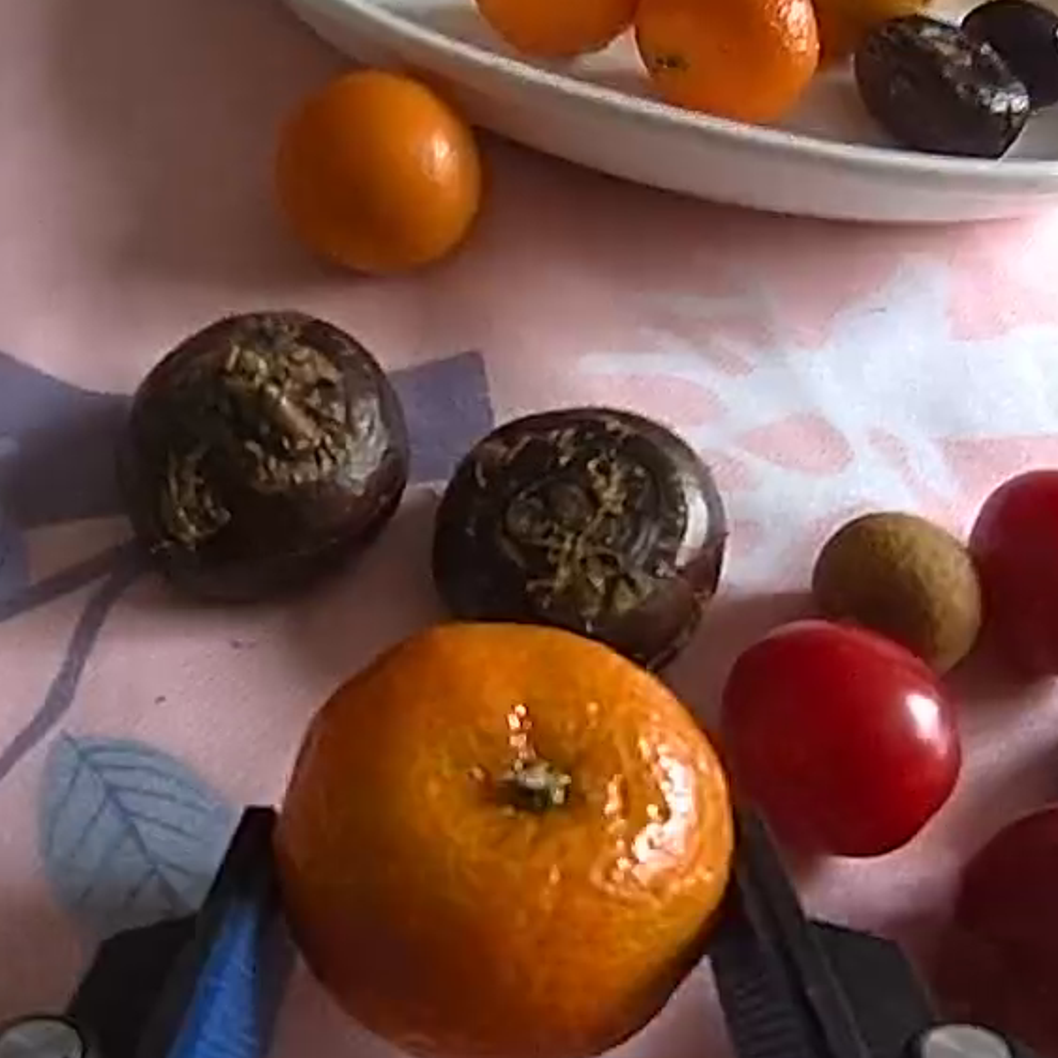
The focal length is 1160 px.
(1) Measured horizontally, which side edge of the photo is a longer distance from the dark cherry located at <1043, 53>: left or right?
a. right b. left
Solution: b. left
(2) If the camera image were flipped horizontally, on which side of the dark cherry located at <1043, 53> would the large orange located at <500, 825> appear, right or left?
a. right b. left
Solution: a. right
